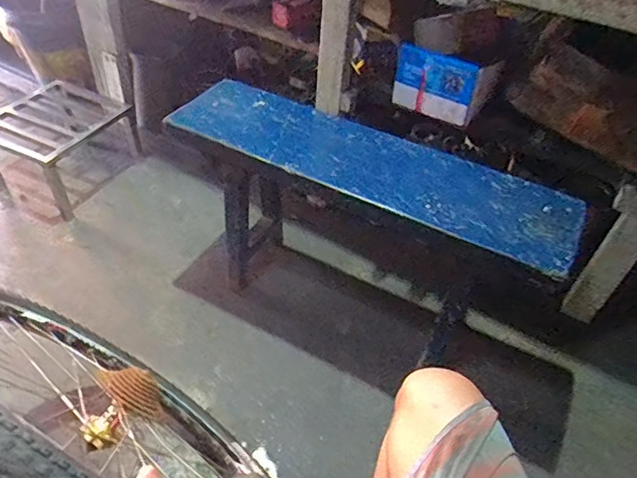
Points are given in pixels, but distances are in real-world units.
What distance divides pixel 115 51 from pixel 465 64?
107.7 centimetres

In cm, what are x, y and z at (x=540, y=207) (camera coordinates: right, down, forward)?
(41.0, -5.8, 93.3)

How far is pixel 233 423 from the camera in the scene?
1.07 metres

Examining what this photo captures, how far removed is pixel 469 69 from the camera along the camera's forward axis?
3.317 ft

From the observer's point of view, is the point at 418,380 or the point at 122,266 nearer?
the point at 418,380

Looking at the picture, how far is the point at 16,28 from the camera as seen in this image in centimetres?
159.7

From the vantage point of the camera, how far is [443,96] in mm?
1107

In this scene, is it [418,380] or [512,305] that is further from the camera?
[512,305]

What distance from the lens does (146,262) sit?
1.34 metres

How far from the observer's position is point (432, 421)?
62.6 centimetres

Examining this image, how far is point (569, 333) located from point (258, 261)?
35.13 inches

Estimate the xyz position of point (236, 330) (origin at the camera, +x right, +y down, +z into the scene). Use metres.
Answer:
(-0.202, 0.225, 1.243)

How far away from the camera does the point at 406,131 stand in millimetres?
1305

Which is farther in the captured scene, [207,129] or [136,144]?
[136,144]

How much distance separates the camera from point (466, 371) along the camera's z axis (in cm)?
116.9

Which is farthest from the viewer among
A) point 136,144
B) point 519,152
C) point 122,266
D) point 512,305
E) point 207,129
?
point 136,144

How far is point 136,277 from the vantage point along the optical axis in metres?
1.31

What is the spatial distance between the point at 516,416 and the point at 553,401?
0.295 ft

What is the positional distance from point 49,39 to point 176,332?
107.8 cm

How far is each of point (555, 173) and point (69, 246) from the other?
4.193 ft

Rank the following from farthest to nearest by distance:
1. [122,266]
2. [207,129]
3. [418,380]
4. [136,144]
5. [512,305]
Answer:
[136,144]
[512,305]
[122,266]
[207,129]
[418,380]

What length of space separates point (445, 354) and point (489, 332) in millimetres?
170

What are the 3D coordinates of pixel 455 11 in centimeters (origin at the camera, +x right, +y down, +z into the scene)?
(32.8, -54.5, 120.6)
